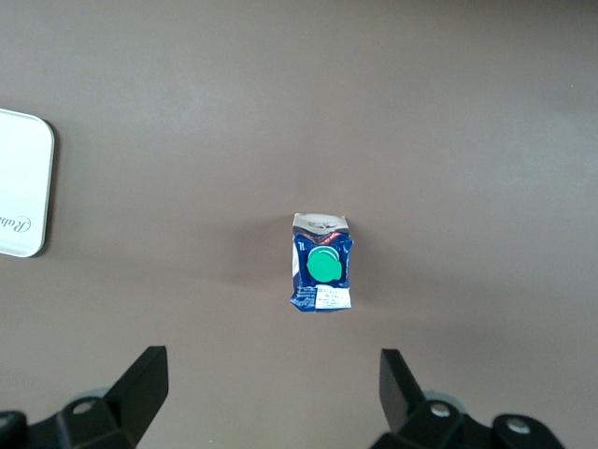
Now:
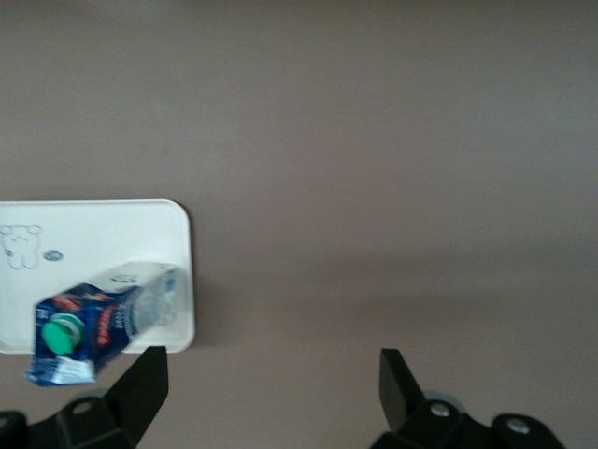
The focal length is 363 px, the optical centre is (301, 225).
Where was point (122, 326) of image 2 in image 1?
out of view
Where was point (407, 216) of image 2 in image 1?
[251, 184]
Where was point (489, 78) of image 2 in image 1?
[350, 73]
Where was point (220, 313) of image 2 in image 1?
[70, 233]
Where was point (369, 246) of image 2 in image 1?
[211, 203]
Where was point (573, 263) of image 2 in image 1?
[393, 263]
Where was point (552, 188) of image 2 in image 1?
[388, 190]
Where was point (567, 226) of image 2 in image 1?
[394, 228]
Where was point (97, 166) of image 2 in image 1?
out of view
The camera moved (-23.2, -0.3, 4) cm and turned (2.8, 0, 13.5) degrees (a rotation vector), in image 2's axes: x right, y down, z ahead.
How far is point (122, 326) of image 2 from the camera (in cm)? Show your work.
In image 1: out of view, so can't triangulate
Estimated depth ≈ 38.0 cm
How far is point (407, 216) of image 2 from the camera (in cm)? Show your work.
In image 1: (251, 184)
Lens distortion: small
Without the rotation = (251, 184) rotated by (-2.8, 0, -13.5) degrees = (245, 214)
Shift in x = 245 - 407 = -162 px
Pixels from centre = 245 - 301 = -56 px
Depth = (focal length × move right - pixels from centre × move ahead) / shift = (363 × (-23.2) - (-56) × 4) / (-162) = (-8421.6 - (-224)) / (-162) = -8197.6 / (-162) = 50.6 cm
